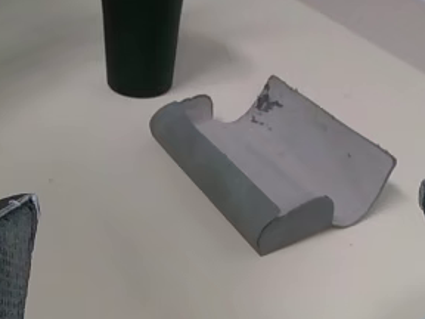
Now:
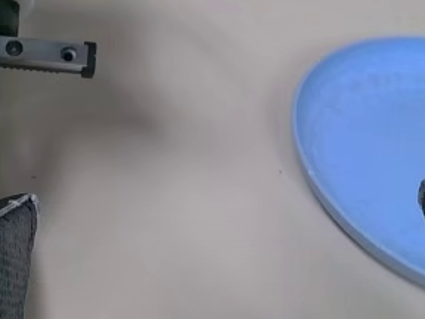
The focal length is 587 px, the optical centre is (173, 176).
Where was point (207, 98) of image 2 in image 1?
out of view
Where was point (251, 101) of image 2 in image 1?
out of view
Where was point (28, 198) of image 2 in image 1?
on the gripper
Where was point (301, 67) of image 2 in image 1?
[404, 310]
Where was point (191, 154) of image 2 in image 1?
out of view
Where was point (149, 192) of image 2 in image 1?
out of view
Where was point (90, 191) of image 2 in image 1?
out of view
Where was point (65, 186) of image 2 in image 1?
out of view
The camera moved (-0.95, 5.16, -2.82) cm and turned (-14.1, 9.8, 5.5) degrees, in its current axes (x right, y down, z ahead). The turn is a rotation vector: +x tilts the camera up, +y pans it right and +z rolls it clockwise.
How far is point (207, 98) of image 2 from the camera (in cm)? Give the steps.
Same point in image 1: out of view, so can't triangulate
Depth by eye ≈ 34.2 cm
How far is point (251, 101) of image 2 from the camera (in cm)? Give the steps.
Same point in image 1: out of view, so can't triangulate
Depth by eye ≈ 34.4 cm
